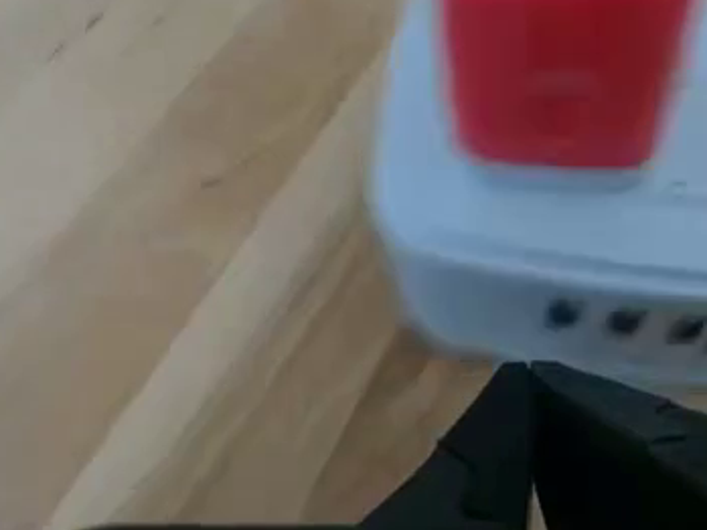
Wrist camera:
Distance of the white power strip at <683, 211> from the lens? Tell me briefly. 0.09 m.
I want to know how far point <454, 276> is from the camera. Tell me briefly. Estimated at 0.10 m.
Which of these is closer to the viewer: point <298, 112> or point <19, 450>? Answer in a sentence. It's point <19, 450>.
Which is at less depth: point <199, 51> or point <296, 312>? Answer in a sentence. Point <296, 312> is the nearer one.
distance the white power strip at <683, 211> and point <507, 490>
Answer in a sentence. My estimate is 0.06 m.
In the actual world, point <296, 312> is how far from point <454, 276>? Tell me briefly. Looks like 0.05 m.
